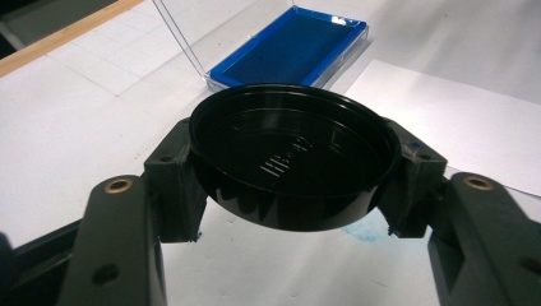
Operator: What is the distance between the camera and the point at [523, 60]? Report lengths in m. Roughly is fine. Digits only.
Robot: 0.23
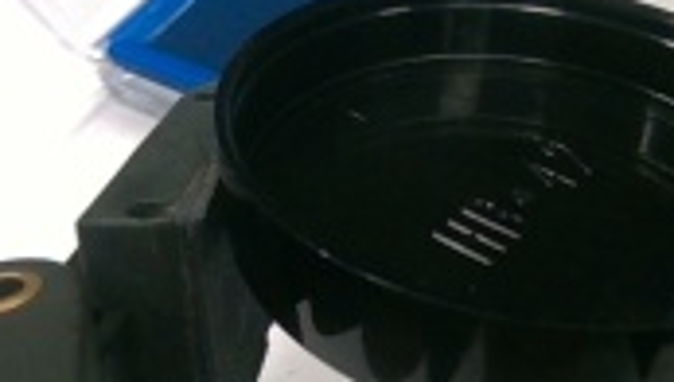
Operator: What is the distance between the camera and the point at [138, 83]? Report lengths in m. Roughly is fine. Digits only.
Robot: 0.21
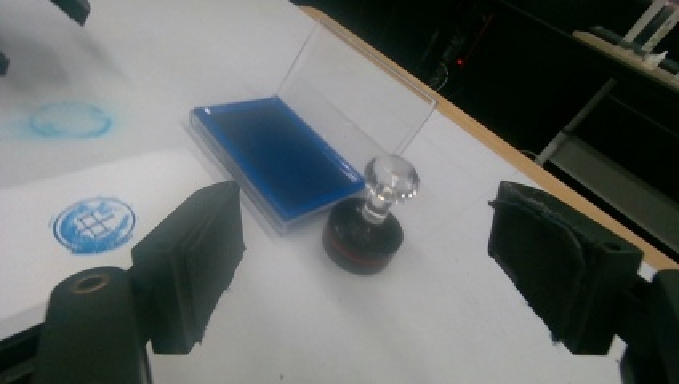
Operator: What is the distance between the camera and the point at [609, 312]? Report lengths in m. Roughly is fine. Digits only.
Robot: 0.07
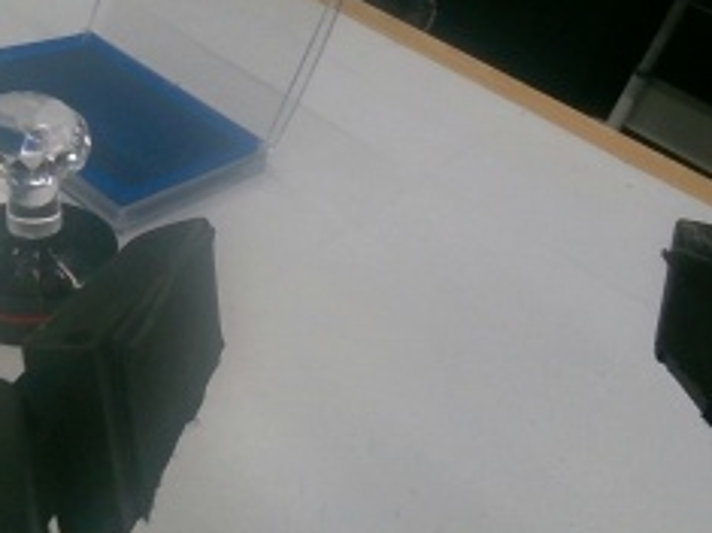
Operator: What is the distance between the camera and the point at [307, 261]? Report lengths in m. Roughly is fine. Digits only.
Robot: 0.29
